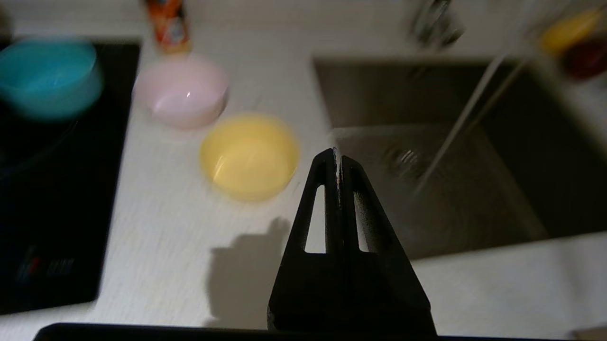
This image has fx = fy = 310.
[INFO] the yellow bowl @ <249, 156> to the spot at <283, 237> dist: 12.3 cm.
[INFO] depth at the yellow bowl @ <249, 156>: 41.4 cm.
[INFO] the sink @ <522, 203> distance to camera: 67.3 cm.
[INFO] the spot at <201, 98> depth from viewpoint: 45.5 cm.
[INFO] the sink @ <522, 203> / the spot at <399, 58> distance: 41.9 cm.
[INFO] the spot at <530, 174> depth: 66.1 cm.
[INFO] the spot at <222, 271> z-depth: 33.3 cm.
